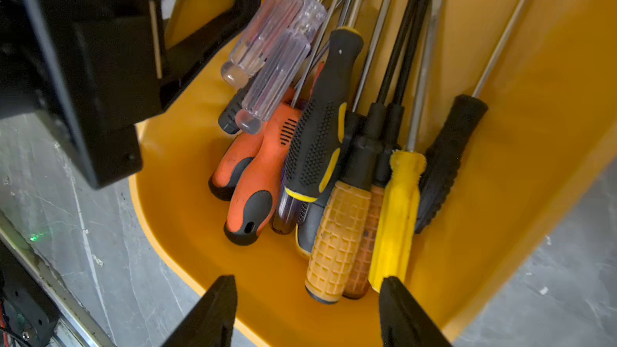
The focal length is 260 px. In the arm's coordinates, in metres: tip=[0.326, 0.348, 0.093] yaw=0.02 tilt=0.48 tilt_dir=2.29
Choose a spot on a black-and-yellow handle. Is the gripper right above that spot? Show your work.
Black-and-yellow handle: at (319, 132)
Spot straight below the gripper: (320, 245)
Error right in the picture ≈ -0.002 m
Error up in the picture ≈ 0.051 m
Picture right, in the arm's axes = (cos(yaw), sin(yaw)) = (cos(0.02), sin(0.02)) = (1.000, 0.020)
Picture up, in the arm's axes = (-sin(yaw), cos(yaw)) = (-0.020, 1.000)
Move = error right × picture right + error up × picture up = -0.002 × (1.000, 0.020) + 0.051 × (-0.020, 1.000) = (-0.003, 0.051) m
Goal = tip + move = (0.326, 0.348) + (-0.003, 0.051) = (0.323, 0.399) m
Distance to move = √((-0.003)² + 0.051²) = 0.051 m
Lined up (within 0.02 m)? 0.051 ≥ 0.02, so no
